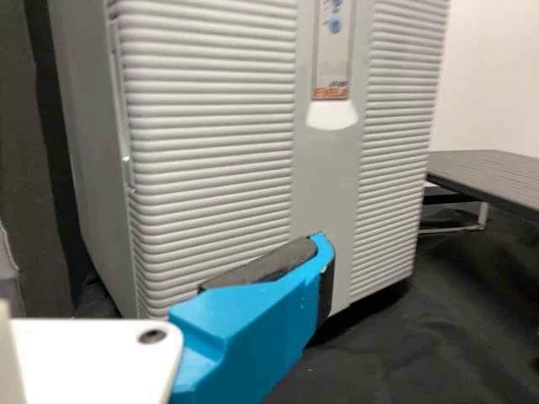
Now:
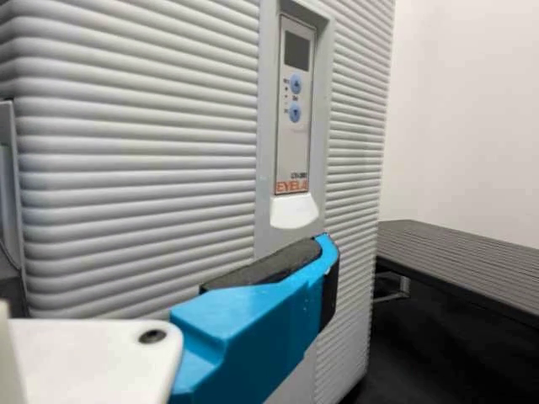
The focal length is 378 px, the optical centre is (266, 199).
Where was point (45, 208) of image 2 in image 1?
[132, 92]
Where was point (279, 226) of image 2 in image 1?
[316, 127]
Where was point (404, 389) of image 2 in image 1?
[450, 297]
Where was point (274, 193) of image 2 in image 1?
[312, 98]
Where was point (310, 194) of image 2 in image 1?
[349, 101]
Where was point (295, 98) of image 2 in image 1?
[335, 11]
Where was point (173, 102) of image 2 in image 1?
[221, 15]
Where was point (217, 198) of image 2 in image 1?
[259, 96]
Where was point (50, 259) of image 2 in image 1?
[137, 128]
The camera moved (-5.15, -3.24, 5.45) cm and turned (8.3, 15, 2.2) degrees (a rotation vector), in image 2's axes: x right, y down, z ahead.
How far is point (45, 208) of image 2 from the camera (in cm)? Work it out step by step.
Same point in image 1: (132, 92)
Lens distortion: small
Corrected for the turn = (132, 92) rotated by (-8.3, -15, -2.2) degrees = (9, 146)
Disparity in y = 146 - 208 = -62 px
Pixels from centre = 146 - 199 = -53 px
Depth = (focal length * move down - pixels from centre * move ahead) / disparity = (378 * (-3.24) - (-53) * 5.45) / (-62) = (-1224.72 - (-288.85)) / (-62) = -935.87 / (-62) = 15.1 cm
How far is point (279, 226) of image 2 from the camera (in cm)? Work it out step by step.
Same point in image 1: (316, 127)
Lens distortion: small
Corrected for the turn = (316, 127) rotated by (-8.3, -15, -2.2) degrees = (215, 183)
Disparity in x = 215 - 279 = -64 px
Pixels from centre = 215 - 266 = -51 px
Depth = (focal length * move right - pixels from centre * move ahead) / disparity = (378 * (-5.15) - (-51) * 5.45) / (-64) = (-1946.7 - (-277.95)) / (-64) = -1668.75 / (-64) = 26.1 cm
